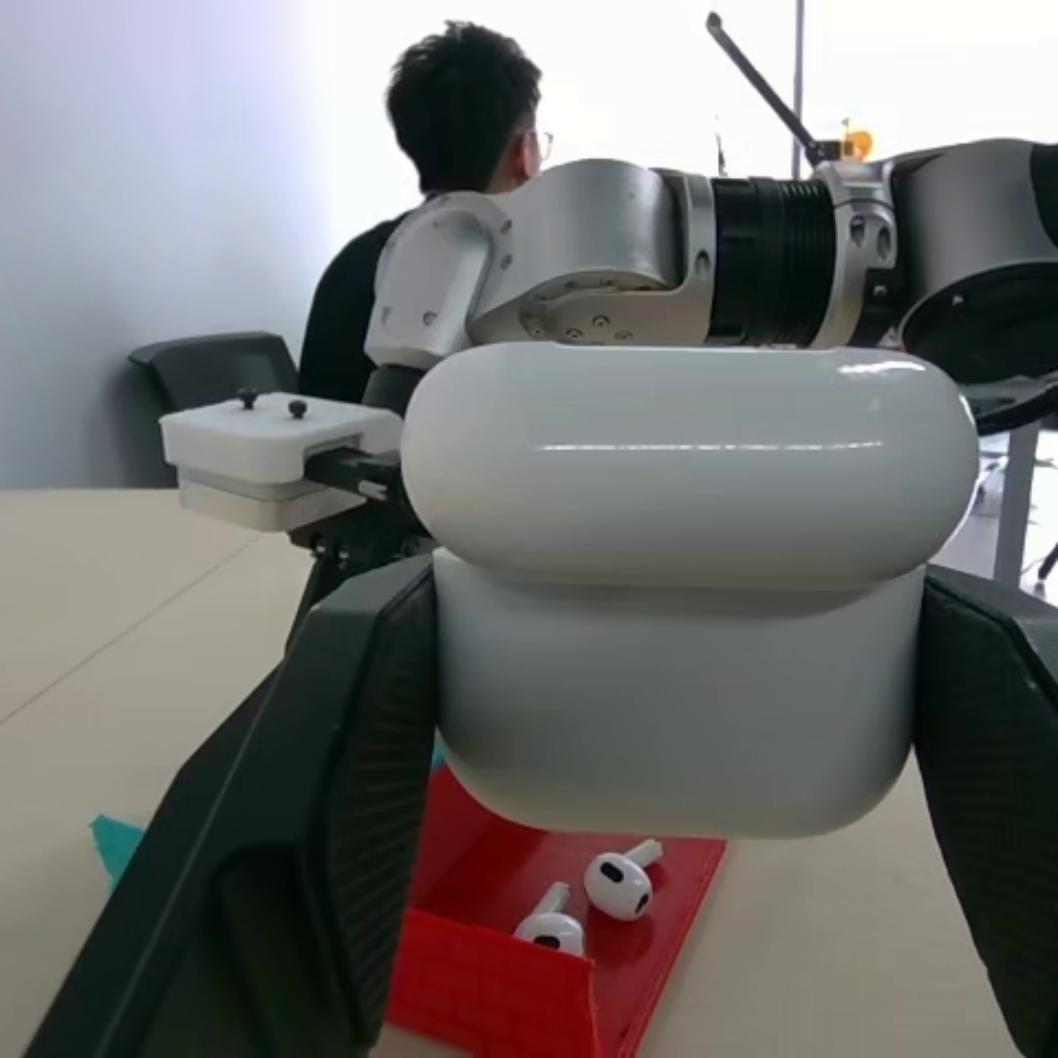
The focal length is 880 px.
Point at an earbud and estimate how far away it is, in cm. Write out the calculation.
Position in the image: (616, 880)
Edge pixels: (588, 868), (650, 883)
Size in the image = √((650 − 588)² + (883 − 868)²) = 64 px
Physical size ≈ 2.0 cm
Depth = focal length × physical size ÷ size in the image = 880 × 2.0 ÷ 64 = 27.5 cm
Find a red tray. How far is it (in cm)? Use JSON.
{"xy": [477, 990], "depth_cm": 22.6}
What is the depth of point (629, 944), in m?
0.272
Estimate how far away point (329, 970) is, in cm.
6.6
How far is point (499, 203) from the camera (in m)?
0.292
